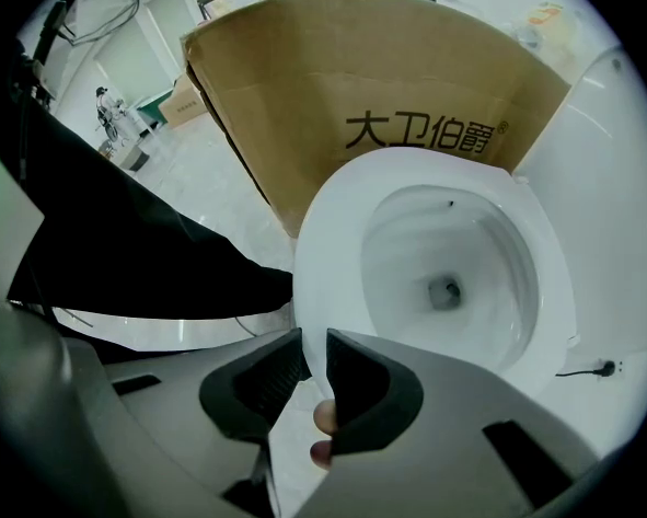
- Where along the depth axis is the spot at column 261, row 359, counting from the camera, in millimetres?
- Roughly 70 millimetres.
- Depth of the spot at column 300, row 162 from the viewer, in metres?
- 0.313 metres.
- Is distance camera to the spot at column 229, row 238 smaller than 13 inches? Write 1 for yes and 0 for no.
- 0
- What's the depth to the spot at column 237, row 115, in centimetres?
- Somewhere near 19.8 centimetres.
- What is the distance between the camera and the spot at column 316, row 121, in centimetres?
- It's about 23.1 centimetres away.
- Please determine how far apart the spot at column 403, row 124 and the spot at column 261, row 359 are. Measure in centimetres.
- roughly 38.1 centimetres
